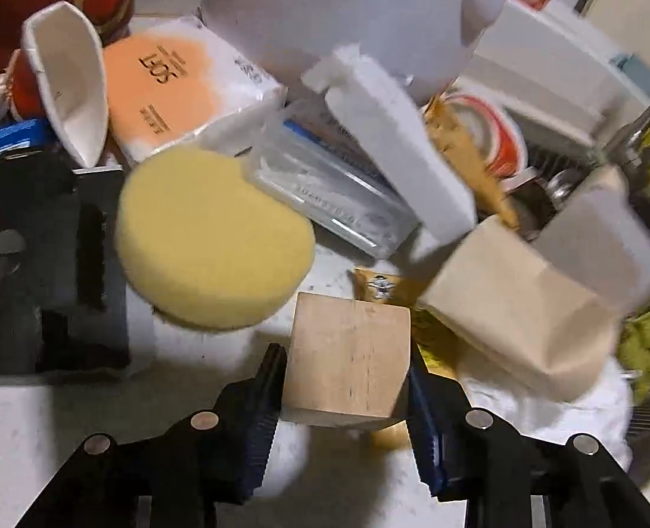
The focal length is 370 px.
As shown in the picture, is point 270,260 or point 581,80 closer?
point 270,260

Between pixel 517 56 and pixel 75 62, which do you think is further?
pixel 517 56

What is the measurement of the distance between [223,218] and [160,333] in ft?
0.18

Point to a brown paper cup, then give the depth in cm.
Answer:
[525,318], 13.3 cm

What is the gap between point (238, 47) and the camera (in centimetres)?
19.1

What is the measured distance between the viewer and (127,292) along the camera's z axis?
0.440 feet

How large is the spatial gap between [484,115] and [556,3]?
474 millimetres

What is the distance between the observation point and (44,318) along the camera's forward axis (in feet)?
0.35

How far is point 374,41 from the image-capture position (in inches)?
6.76

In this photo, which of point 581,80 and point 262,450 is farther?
point 581,80

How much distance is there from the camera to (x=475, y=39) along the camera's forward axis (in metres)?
0.19

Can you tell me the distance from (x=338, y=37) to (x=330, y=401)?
0.18 meters

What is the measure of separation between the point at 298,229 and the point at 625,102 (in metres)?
0.65

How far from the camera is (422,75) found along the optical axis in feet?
0.64

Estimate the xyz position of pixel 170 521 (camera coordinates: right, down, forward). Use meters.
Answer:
(-0.028, 0.045, 0.048)

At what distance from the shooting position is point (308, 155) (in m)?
0.15

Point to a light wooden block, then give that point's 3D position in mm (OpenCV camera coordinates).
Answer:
(350, 357), at (7, 26, 100)

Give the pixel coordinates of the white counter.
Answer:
[13, 449]

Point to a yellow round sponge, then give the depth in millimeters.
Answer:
(212, 244), 142 millimeters

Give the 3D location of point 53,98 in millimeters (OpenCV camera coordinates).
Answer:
(-132, -79, 127)

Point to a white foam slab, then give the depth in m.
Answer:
(400,139), 0.148 m

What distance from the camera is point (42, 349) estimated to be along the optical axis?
0.339 feet
